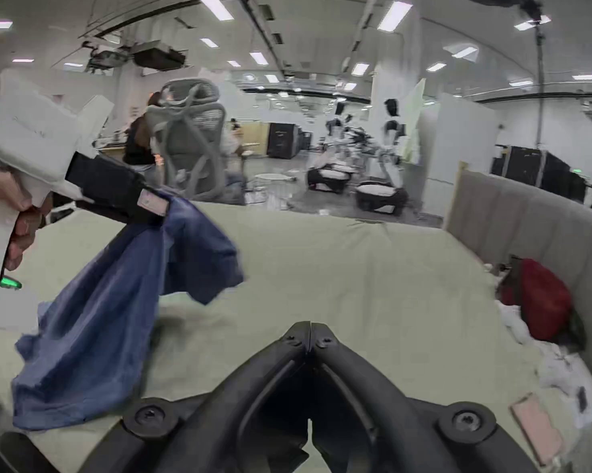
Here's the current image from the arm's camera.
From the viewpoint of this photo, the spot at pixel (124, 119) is 519 cm away.
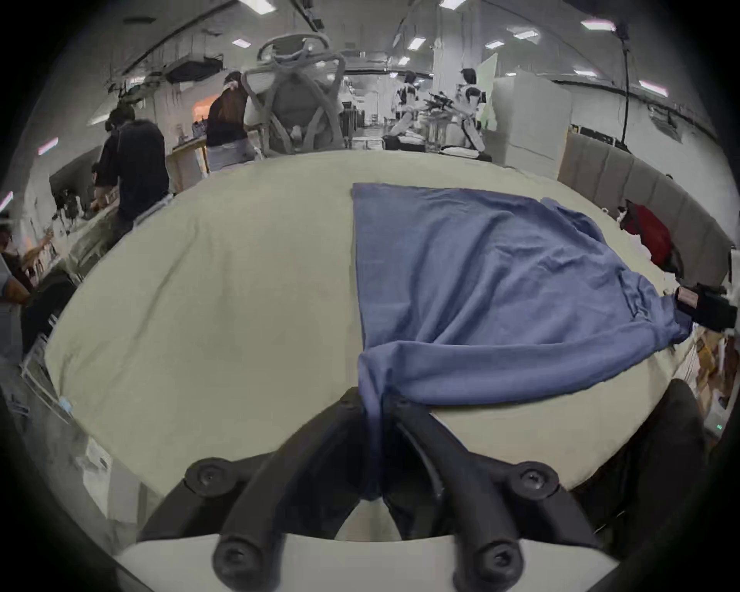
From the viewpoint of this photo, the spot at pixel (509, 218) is 33 cm away.
